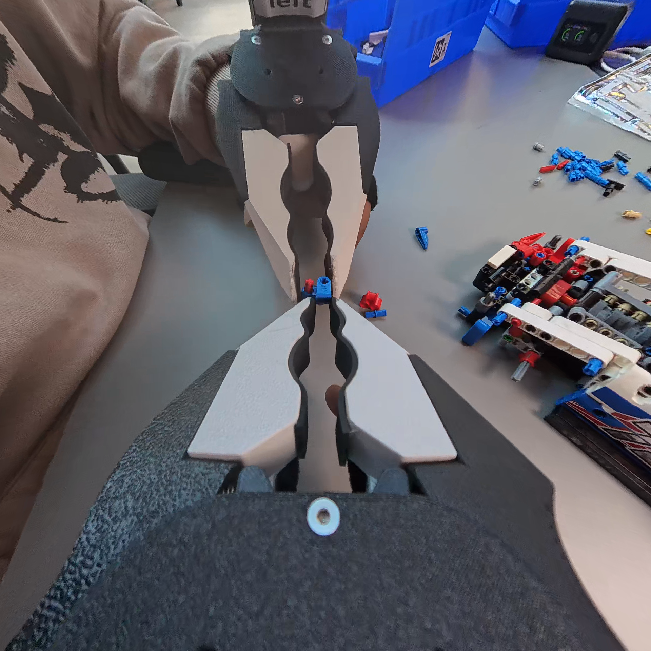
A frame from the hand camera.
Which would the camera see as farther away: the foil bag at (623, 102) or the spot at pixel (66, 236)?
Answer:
The foil bag at (623, 102).
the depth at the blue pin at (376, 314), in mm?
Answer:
200 mm.
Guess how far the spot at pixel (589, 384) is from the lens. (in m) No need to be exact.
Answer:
0.15 m.
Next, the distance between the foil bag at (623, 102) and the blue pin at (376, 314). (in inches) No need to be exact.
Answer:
17 in.
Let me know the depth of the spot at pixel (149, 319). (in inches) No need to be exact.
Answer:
8 in.
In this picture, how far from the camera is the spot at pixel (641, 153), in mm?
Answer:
294 mm.
